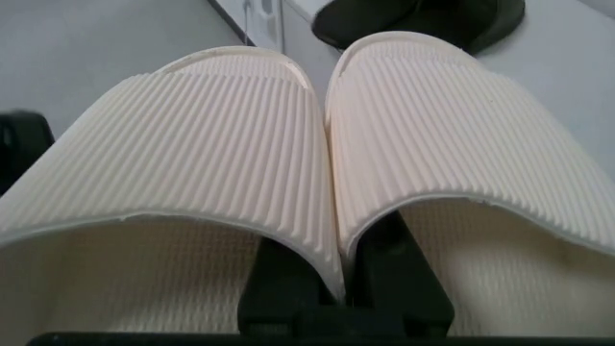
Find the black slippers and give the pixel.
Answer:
(422, 17)

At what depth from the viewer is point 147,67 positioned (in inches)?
54.04
